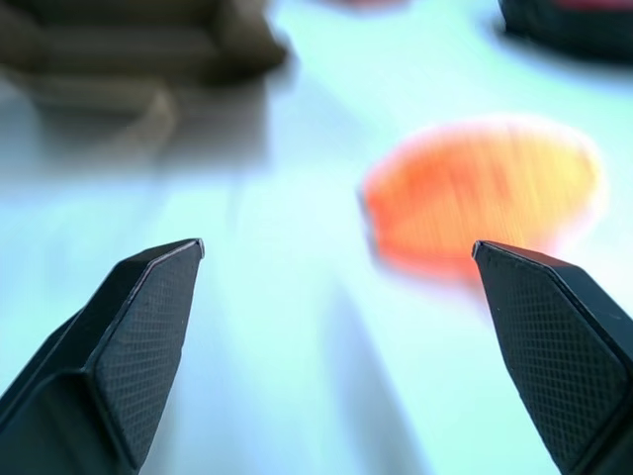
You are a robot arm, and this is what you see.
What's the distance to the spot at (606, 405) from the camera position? 5.8 cm.
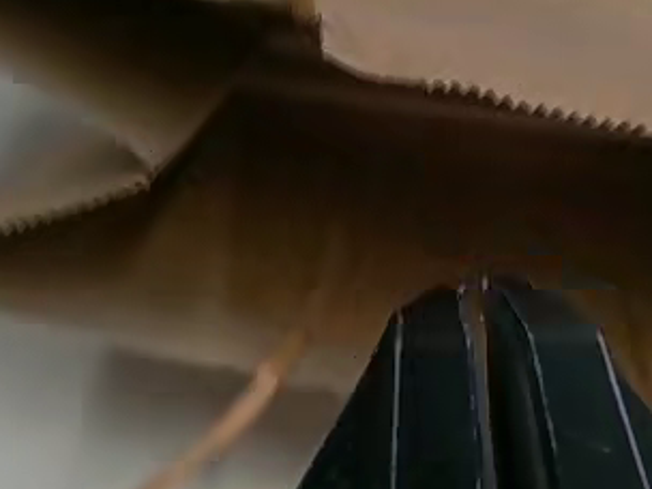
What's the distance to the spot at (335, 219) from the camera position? 17.5 cm.
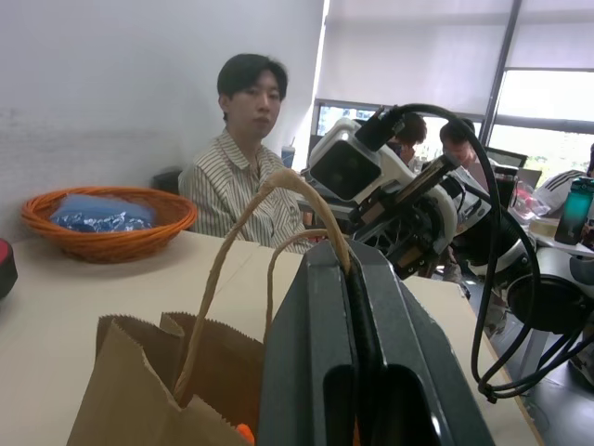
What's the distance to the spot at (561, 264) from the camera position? 34.6 cm.
